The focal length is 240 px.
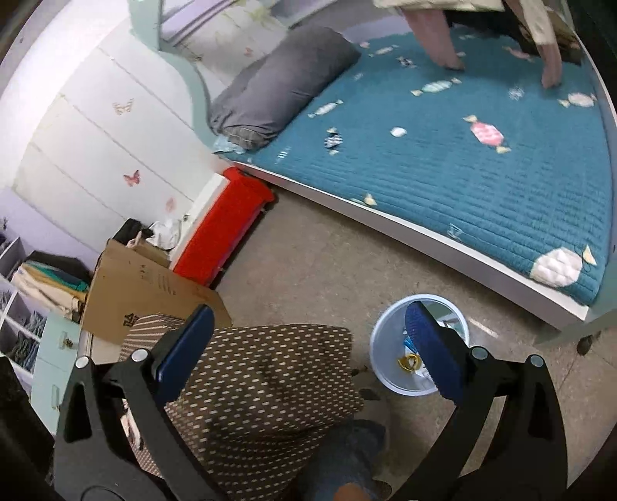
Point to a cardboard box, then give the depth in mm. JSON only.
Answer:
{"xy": [146, 285], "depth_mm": 953}

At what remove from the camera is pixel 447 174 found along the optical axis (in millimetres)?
435

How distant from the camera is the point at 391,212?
508mm

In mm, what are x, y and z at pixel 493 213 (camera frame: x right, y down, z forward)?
(330, -43, 332)

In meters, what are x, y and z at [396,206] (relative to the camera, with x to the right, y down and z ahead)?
(0.189, -0.067, 0.495)

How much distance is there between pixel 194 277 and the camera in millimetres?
1408

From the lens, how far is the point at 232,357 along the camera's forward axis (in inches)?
10.16

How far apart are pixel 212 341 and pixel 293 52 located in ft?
4.29

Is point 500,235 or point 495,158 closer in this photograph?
point 500,235

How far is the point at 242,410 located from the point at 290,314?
0.90 meters

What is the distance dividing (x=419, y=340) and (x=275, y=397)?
0.733 feet

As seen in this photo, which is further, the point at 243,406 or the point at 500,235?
the point at 500,235

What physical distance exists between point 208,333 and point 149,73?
1.79m

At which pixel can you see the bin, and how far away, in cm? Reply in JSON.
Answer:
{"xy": [381, 358], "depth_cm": 55.3}

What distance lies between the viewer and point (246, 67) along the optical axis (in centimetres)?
138.1

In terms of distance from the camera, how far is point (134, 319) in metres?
0.92

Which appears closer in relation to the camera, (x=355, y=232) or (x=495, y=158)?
(x=495, y=158)

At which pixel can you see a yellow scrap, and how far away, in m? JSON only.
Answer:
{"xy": [408, 362], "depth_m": 0.647}

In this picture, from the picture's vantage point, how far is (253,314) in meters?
1.23

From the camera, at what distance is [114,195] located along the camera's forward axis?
1208 millimetres
